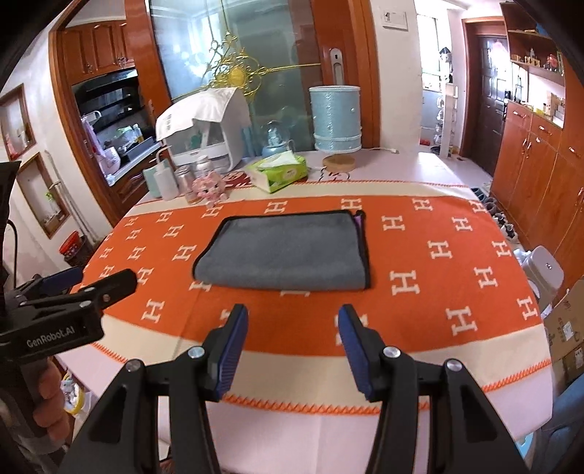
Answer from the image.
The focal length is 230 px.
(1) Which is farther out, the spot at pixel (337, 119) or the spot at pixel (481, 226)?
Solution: the spot at pixel (337, 119)
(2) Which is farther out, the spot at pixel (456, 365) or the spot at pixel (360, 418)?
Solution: the spot at pixel (360, 418)
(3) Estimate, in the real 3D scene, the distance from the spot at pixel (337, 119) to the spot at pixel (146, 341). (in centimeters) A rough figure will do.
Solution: 64cm
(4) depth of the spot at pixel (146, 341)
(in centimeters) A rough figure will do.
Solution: 30cm
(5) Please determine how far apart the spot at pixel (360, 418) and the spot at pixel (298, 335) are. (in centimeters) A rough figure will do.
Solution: 14cm
